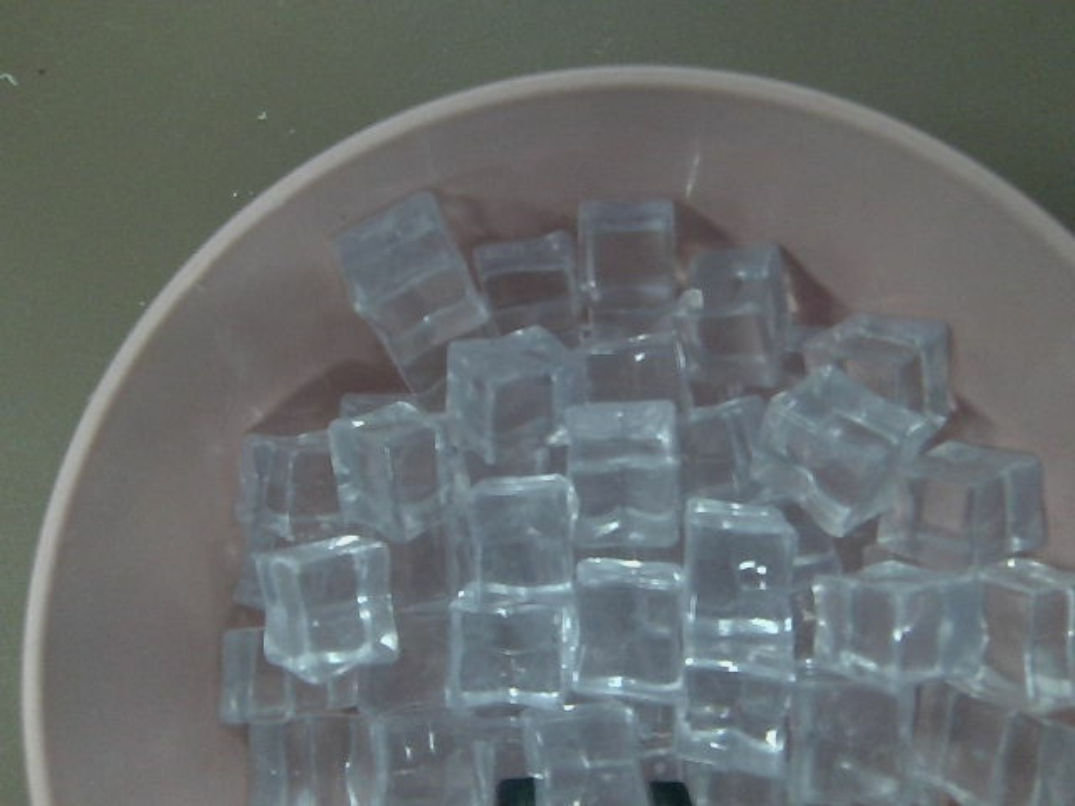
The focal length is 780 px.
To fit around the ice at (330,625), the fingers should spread 2.4 centimeters.
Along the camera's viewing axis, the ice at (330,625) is 15.9 centimeters out.
